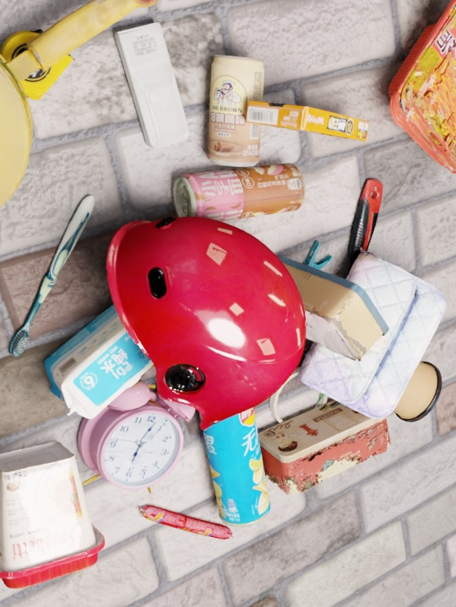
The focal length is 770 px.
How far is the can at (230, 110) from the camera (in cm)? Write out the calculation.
Opposite edges: (238, 56), (231, 166)
Actual size ≈ 12.2 cm
Size in pixels = sqrt((238 - 231)^2 + (166 - 56)^2) = 110 px
Depth = focal length * actual size / size in pixels = 770 * 12.2 / 110 = 85.4 cm
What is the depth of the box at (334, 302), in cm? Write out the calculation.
Opposite edges: (280, 257), (387, 330)
Actual size ≈ 15.4 cm
Size in pixels = sqrt((387 - 280)^2 + (330 - 257)^2) = 130 px
Depth = focal length * actual size / size in pixels = 770 * 15.4 / 130 = 91.2 cm
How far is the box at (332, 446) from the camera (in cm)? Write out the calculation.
Opposite edges: (265, 473), (386, 420)
Actual size ≈ 17.6 cm
Size in pixels = sqrt((386 - 265)^2 + (473 - 420)^2) = 132 px
Depth = focal length * actual size / size in pixels = 770 * 17.6 / 132 = 102.7 cm
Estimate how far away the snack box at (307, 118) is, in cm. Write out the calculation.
Opposite edges: (246, 109), (368, 129)
Actual size ≈ 13.8 cm
Size in pixels = sqrt((368 - 246)^2 + (129 - 109)^2) = 124 px
Depth = focal length * actual size / size in pixels = 770 * 13.8 / 124 = 85.7 cm
